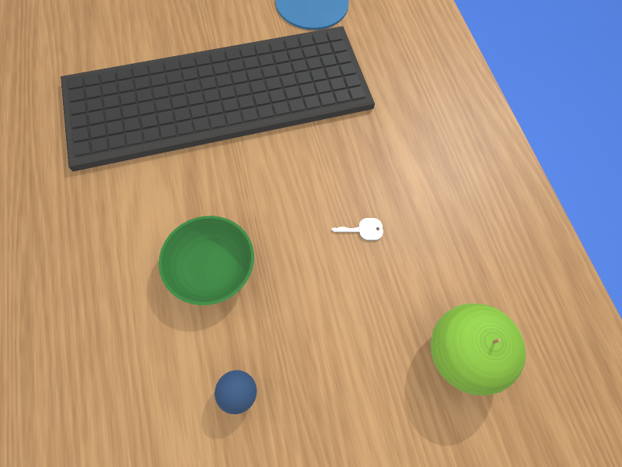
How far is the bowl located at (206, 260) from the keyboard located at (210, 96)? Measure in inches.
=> about 7.9 inches
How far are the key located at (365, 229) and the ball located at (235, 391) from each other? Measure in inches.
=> about 8.4 inches
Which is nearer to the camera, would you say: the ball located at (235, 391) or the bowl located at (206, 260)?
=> the ball
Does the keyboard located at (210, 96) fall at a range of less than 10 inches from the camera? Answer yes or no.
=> no
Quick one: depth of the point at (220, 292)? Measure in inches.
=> about 17.3 inches
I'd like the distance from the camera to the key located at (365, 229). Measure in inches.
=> about 18.8 inches
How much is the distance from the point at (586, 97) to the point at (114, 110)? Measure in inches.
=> about 67.2 inches
